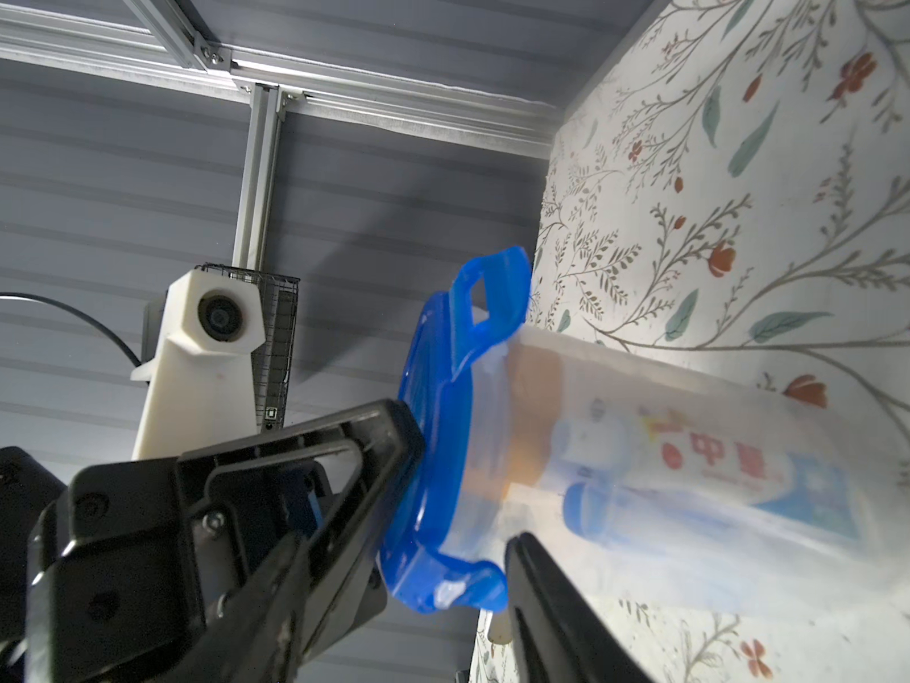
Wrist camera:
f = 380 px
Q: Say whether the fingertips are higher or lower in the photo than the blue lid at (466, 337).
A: lower
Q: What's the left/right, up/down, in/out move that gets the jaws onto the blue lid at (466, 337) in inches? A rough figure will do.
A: 0 inches to the right, 2 inches up and 1 inch forward
